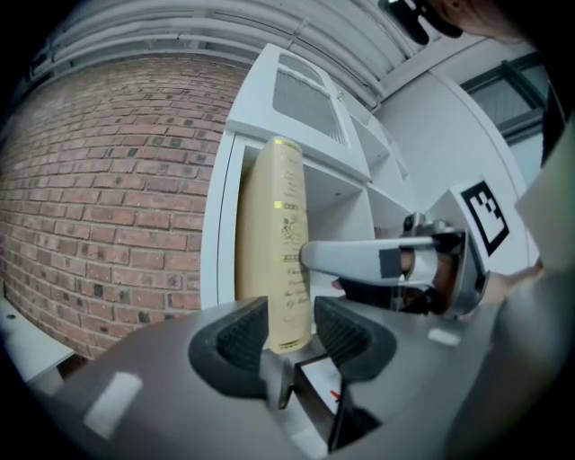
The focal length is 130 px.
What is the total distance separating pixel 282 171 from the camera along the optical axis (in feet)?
0.439

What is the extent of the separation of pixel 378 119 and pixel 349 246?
1920 mm

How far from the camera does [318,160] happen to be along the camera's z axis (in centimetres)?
21.8

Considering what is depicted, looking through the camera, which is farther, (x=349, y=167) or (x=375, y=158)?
(x=375, y=158)

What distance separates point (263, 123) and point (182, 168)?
40.0 centimetres

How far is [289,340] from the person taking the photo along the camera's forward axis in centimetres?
9.3

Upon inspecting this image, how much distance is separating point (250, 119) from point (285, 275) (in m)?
0.199

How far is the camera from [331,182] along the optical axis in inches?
10.10

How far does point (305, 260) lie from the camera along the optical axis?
0.316ft

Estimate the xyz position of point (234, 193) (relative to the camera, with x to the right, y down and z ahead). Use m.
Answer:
(-0.062, -0.039, 0.141)

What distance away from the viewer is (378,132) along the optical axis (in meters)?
0.610

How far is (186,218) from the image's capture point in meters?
0.359

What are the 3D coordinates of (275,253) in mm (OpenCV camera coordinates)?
(-11, 19, 104)

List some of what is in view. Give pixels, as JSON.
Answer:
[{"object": "brick wall", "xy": [108, 207]}]

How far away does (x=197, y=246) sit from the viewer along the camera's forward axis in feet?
1.190

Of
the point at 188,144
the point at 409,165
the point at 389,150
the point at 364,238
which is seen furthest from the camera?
the point at 409,165

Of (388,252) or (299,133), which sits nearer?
(388,252)

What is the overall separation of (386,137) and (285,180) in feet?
3.667
